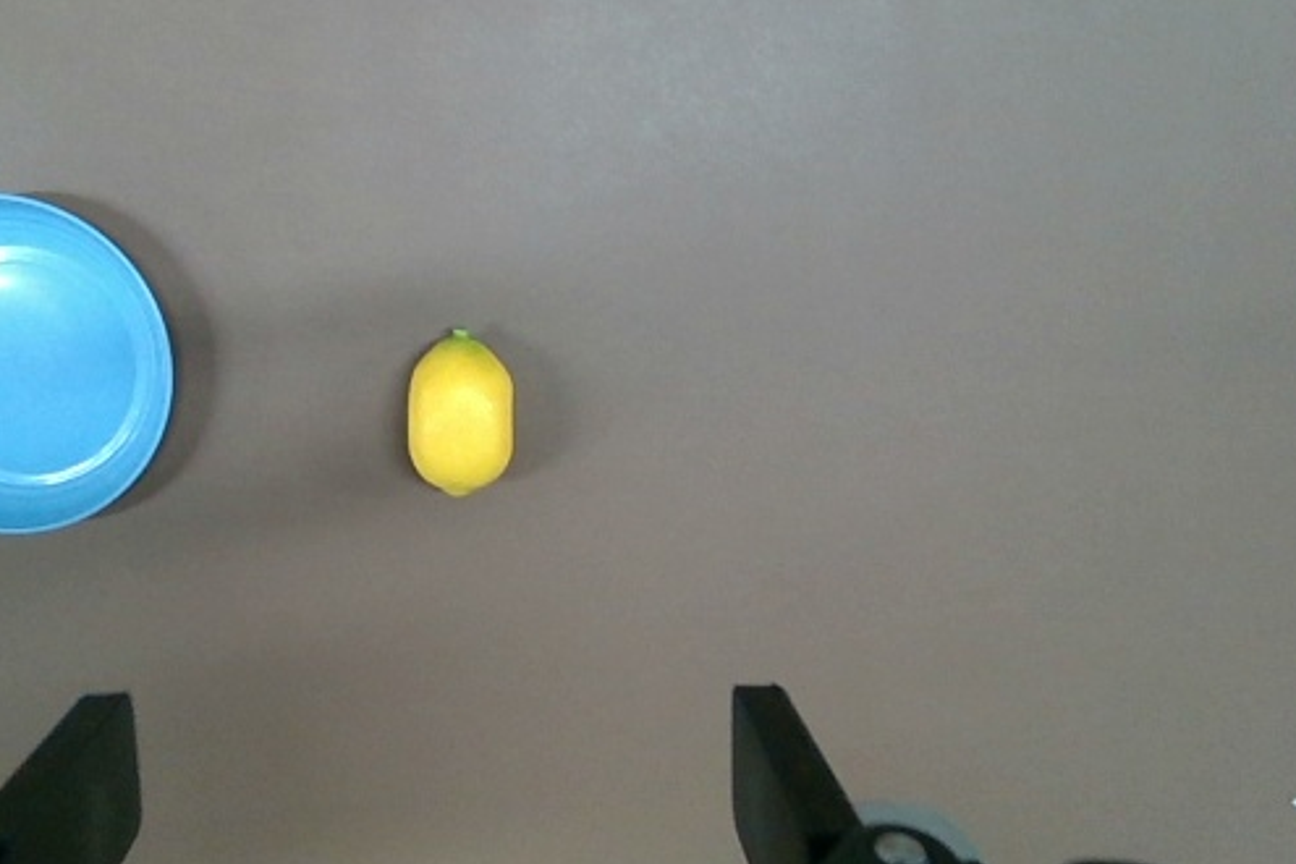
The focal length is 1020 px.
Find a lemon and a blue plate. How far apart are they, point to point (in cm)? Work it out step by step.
Lemon: pixel (462, 414), depth ≈ 54.2 cm
Blue plate: pixel (3, 360), depth ≈ 59.5 cm
Offset across the image ≈ 27.4 cm
Depth offset = 59.5 - 54.2 = 5.3 cm
Distance = √(offset across the image² + depth offset²) = √(27.4² + 5.3²) = 27.9 cm
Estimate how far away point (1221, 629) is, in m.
0.616
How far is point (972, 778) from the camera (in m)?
0.636
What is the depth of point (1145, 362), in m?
0.588
